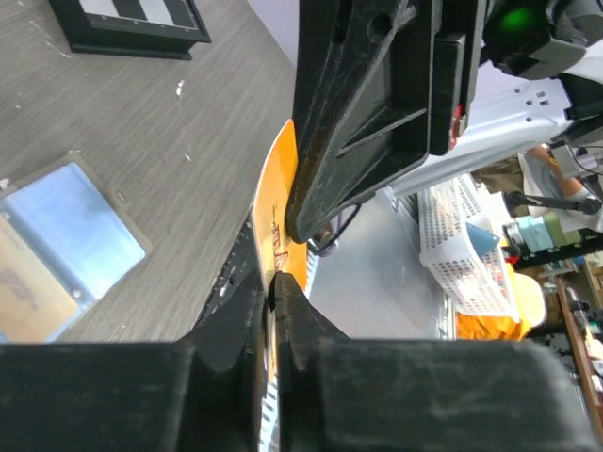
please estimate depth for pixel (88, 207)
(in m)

0.309

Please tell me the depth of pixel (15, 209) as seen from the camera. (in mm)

269

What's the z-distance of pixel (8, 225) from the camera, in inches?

10.2

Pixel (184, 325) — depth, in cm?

36.2

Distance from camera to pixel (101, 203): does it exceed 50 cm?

Nope

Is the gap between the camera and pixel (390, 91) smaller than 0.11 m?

Nope

